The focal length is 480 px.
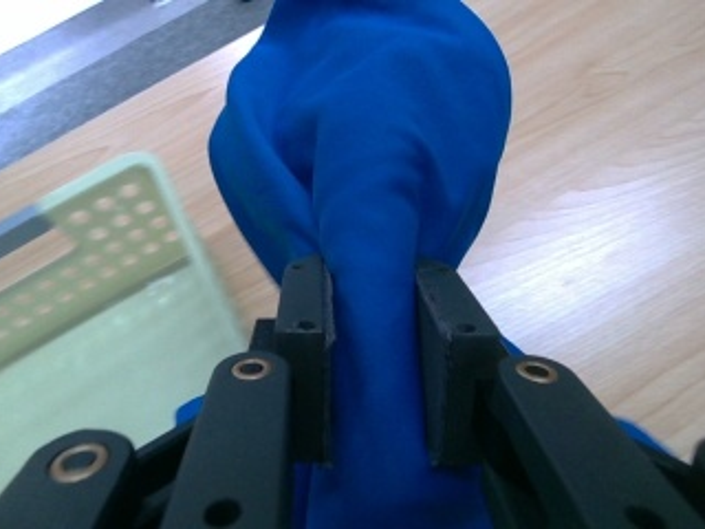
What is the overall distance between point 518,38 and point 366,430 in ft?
1.12

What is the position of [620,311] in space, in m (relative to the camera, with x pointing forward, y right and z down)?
(0.252, 0.137, 0.024)

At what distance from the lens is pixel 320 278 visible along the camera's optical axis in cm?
9.4

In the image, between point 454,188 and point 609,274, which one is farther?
point 609,274

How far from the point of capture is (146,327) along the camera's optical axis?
289 mm

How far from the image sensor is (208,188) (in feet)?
1.08

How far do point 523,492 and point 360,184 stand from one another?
0.07 meters

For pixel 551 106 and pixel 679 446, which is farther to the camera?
pixel 551 106

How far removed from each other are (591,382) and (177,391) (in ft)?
0.72

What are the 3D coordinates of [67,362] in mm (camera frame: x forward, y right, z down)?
(288, -179, 61)

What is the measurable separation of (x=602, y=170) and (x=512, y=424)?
0.27 meters

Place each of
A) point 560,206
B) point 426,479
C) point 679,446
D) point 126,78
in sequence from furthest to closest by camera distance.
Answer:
point 126,78
point 560,206
point 679,446
point 426,479

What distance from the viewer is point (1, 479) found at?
0.26 meters

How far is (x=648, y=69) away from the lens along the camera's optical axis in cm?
31.5

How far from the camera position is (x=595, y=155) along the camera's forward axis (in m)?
0.29

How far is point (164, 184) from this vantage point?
22.9cm

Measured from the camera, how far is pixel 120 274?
0.950ft

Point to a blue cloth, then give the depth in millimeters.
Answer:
(377, 166), 108 millimeters
